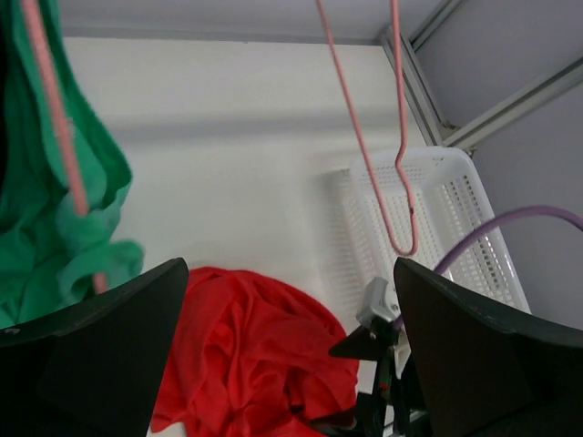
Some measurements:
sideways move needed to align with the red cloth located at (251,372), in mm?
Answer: About 49 mm to the left, I think.
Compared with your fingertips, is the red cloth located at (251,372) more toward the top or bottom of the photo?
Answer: The red cloth located at (251,372) is closer to the bottom edge than the fingertips.
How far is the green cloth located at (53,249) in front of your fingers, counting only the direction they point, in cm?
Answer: Approx. 13.9 cm.
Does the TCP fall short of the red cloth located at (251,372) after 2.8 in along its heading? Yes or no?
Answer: No
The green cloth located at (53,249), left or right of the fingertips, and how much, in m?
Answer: It's 0.258 m to the left.
